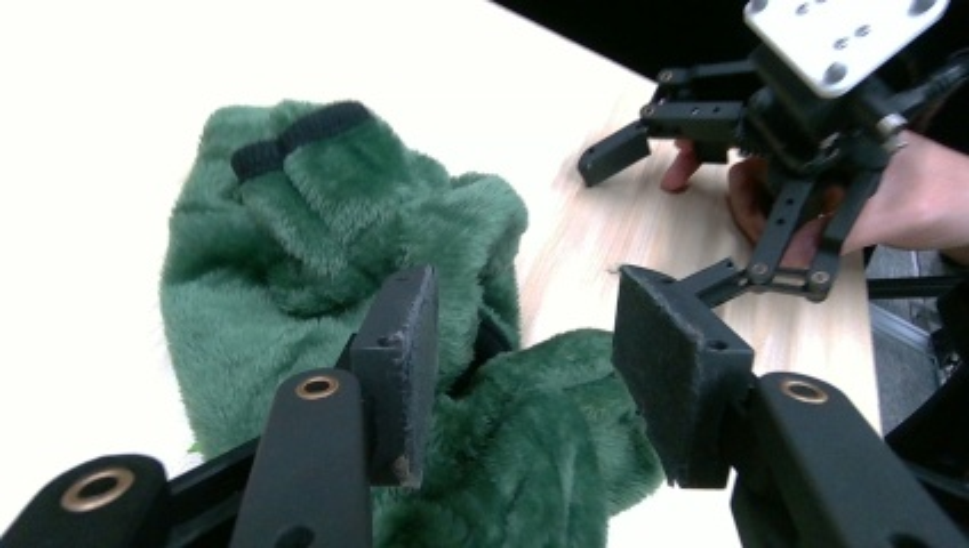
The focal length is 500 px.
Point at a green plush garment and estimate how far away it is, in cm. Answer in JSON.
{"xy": [318, 208], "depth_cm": 15.0}
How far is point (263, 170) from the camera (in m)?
0.149
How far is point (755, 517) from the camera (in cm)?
6.6
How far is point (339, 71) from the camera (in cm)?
29.0
